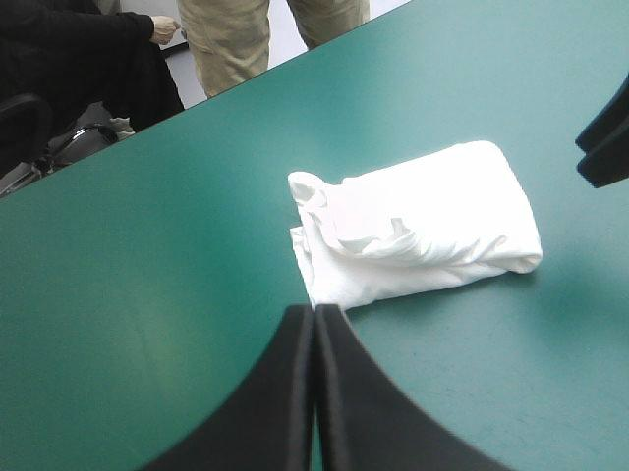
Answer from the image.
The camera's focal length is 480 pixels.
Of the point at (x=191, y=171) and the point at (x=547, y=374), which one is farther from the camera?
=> the point at (x=191, y=171)
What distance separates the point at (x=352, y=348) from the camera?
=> 9.3 cm
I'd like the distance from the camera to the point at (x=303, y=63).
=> 71.3 cm
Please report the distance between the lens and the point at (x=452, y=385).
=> 44.1 cm
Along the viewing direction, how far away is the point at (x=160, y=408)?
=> 49.3 cm
